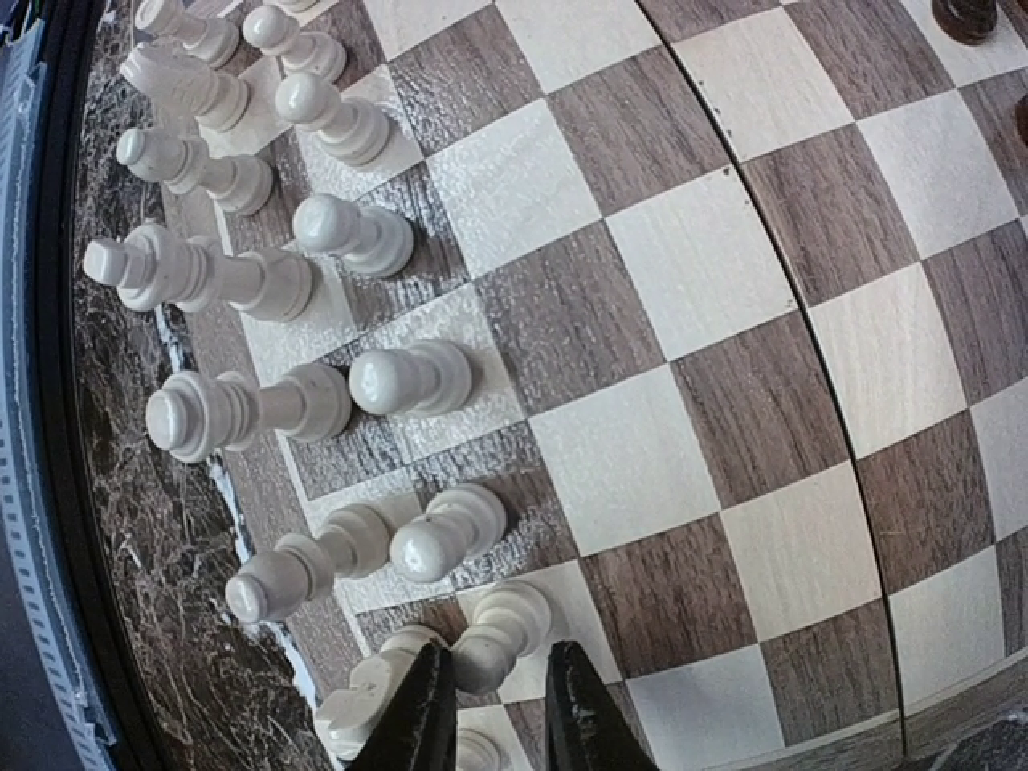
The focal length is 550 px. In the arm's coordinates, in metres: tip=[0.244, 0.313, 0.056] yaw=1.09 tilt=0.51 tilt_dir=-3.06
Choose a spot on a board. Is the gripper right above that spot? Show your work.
Board: pixel (723, 322)
Spot straight below the gripper: (501, 666)
Offset right in the image ≈ 0.039 m
Offset up in the image ≈ 0.064 m
Image right, in the arm's axes = (cos(yaw), sin(yaw)) = (cos(1.09), sin(1.09)) = (0.462, 0.887)
Image up, in the arm's axes = (-sin(yaw), cos(yaw)) = (-0.887, 0.462)
Move = offset right × image right + offset up × image up = 0.039 × (0.462, 0.887) + 0.064 × (-0.887, 0.462) = (-0.039, 0.064) m
New position = tip + move = (0.244, 0.313) + (-0.039, 0.064) = (0.205, 0.377) m
Distance to move = √((-0.039)² + 0.064²) = 0.075 m
Lined up (within 0.02 m)? 0.075 ≥ 0.02, so no
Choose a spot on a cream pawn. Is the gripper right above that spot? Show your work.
Cream pawn: pixel (506, 619)
Spot straight below the gripper: (501, 666)
Offset right in the image ≈ -0.001 m
Offset up in the image ≈ 0.006 m
Image right, in the arm's axes = (cos(yaw), sin(yaw)) = (cos(1.09), sin(1.09)) = (0.462, 0.887)
Image up, in the arm's axes = (-sin(yaw), cos(yaw)) = (-0.887, 0.462)
Move = offset right × image right + offset up × image up = -0.001 × (0.462, 0.887) + 0.006 × (-0.887, 0.462) = (-0.006, 0.002) m
New position = tip + move = (0.244, 0.313) + (-0.006, 0.002) = (0.238, 0.315) m
Distance to move = √((-0.006)² + 0.002²) = 0.006 m
Lined up (within 0.02 m)? 0.006 < 0.02, so yes
